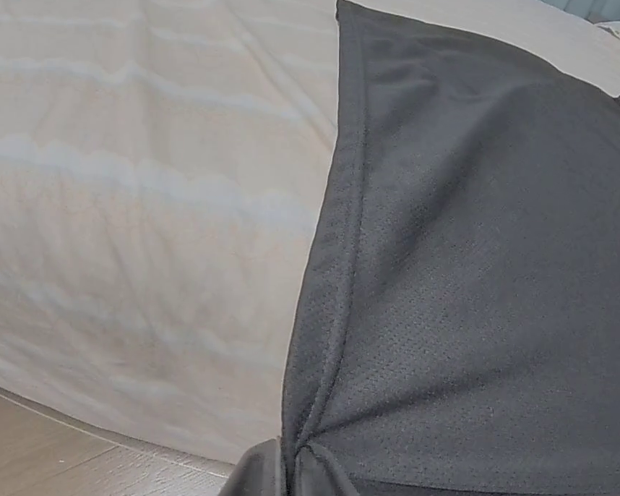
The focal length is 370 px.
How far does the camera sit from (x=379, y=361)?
0.425 ft

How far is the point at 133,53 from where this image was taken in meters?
0.22

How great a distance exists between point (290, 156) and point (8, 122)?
0.504 feet

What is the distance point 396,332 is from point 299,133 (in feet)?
0.38

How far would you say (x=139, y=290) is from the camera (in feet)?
0.54

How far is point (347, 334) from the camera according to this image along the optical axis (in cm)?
13.3

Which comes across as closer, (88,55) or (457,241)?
(457,241)

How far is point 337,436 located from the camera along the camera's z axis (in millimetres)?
115

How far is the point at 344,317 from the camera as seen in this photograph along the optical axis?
0.13 m

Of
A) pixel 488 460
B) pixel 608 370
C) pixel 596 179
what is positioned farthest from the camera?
pixel 596 179

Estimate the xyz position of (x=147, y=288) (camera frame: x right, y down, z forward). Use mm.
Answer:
(-75, 19, 163)

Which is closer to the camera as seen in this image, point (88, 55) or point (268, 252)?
point (268, 252)

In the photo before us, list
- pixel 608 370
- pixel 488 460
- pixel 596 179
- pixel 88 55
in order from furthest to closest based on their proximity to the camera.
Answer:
pixel 596 179 → pixel 88 55 → pixel 608 370 → pixel 488 460

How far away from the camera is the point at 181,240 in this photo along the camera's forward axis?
16.0cm

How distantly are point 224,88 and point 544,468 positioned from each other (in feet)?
0.82

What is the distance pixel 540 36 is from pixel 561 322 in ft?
2.09

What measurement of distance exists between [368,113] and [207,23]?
16.7cm

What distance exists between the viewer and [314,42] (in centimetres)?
28.7

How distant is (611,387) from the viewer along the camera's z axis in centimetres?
14.4

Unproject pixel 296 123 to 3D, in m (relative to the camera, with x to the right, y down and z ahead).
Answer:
(-0.007, -0.069, 0.203)

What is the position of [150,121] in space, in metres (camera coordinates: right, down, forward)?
(-0.082, -0.067, 0.180)

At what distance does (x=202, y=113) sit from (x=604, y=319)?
0.24 meters

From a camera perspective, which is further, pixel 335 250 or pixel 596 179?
pixel 596 179
